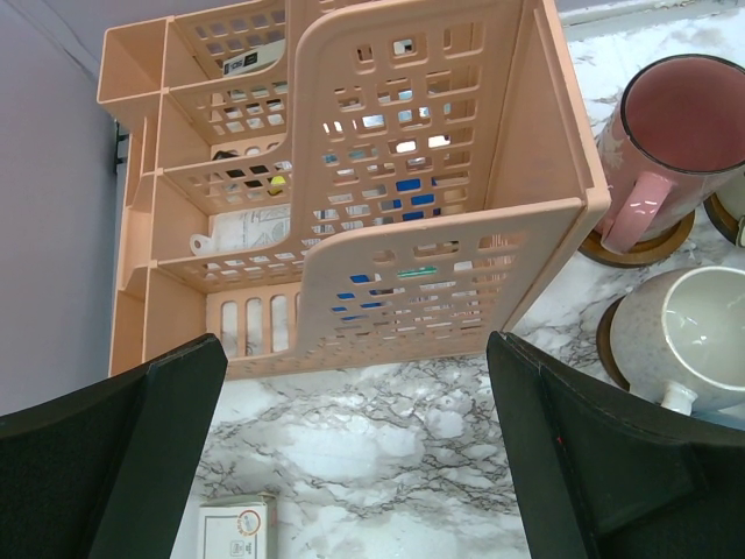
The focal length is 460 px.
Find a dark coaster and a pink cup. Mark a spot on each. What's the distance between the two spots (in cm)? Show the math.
Dark coaster: at (650, 250), depth ~ 37.2 cm
Pink cup: at (671, 142), depth ~ 32.4 cm
Difference in the image plane ~ 7.5 cm
Depth difference = 37.2 - 32.4 = 4.8 cm
Total distance = sqrt(difference in the image plane**2 + depth difference**2) = sqrt(7.5**2 + 4.8**2) = 8.9 cm
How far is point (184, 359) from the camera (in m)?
0.119
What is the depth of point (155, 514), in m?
0.102
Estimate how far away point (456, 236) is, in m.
0.135
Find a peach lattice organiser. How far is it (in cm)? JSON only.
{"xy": [417, 128], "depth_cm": 21.3}
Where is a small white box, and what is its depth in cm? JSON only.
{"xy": [236, 524], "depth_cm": 33.6}
